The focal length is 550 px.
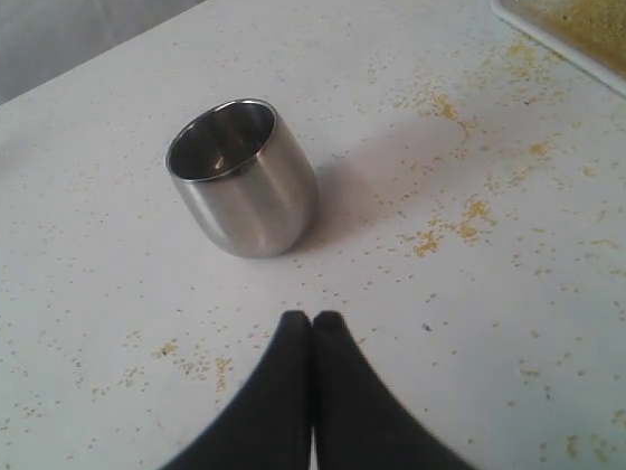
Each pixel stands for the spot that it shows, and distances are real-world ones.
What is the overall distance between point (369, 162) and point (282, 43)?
21.5 cm

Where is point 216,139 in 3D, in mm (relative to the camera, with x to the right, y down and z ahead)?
(-58, -57, 323)

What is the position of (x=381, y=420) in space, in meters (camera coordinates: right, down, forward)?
(0.009, 0.025, 0.078)

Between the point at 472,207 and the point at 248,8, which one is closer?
the point at 472,207

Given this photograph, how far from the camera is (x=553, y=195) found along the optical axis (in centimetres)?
29.2

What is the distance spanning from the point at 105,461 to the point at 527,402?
200mm

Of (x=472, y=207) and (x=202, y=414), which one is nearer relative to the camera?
(x=202, y=414)

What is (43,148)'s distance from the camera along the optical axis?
0.551 metres

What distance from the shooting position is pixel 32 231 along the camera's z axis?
1.467ft

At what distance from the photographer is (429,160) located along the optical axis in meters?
0.340

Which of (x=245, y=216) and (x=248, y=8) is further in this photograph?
(x=248, y=8)

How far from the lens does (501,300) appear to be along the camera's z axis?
261 millimetres

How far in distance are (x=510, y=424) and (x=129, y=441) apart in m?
0.181

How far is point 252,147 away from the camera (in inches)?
12.83

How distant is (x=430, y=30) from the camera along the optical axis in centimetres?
43.8

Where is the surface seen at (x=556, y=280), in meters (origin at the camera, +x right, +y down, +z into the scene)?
(0.112, 0.021, 0.259)

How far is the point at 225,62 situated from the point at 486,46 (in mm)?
251

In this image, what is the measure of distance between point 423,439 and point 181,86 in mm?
504

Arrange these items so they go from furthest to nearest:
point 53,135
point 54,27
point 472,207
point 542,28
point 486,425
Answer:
point 54,27 > point 53,135 > point 542,28 > point 472,207 > point 486,425

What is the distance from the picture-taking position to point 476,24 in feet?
1.386

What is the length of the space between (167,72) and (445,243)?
39.2 cm

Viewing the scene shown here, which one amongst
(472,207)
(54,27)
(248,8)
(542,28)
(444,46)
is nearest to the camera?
(472,207)

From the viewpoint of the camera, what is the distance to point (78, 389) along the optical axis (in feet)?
1.037
